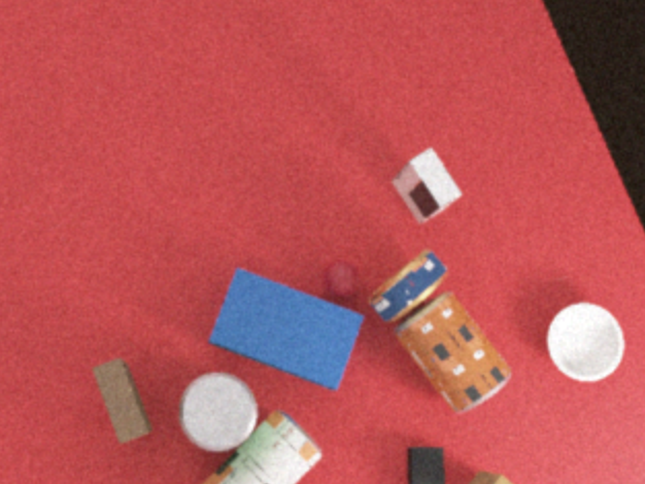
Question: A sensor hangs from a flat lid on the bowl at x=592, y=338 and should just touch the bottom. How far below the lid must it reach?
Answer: About 22 mm

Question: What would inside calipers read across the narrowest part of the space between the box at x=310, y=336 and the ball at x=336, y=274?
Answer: About 12 mm

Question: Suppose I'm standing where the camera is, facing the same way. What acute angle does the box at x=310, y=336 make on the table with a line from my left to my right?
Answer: About 20 deg

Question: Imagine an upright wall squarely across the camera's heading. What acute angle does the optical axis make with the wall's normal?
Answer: About 77 deg

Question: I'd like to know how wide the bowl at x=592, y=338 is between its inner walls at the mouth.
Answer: About 75 mm

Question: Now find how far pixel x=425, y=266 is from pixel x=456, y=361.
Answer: About 101 mm

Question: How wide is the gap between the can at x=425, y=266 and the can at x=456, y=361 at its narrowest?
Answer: About 7 mm

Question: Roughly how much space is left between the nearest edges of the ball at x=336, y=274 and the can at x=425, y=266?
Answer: About 16 mm

